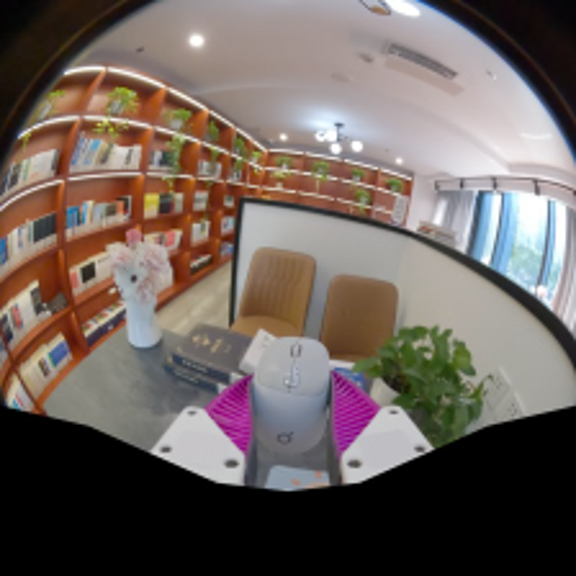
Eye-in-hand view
Q1. Does pixel (122, 369) or pixel (240, 178) sit farther from the camera?
A1. The more distant is pixel (240, 178).

Q2. What's the as-the-crow-flies distance from pixel (240, 178) to pixel (140, 176)?
A2. Around 2.38 meters.

Q3. Pixel (351, 353) to pixel (122, 369), how far?
A3. approx 1.02 meters

Q4. How far is pixel (137, 127) from where the picture was taken?
A4. About 1.16 meters from the camera.

Q5. What depth does the camera see pixel (140, 176) at?
A5. 1.39 meters from the camera.

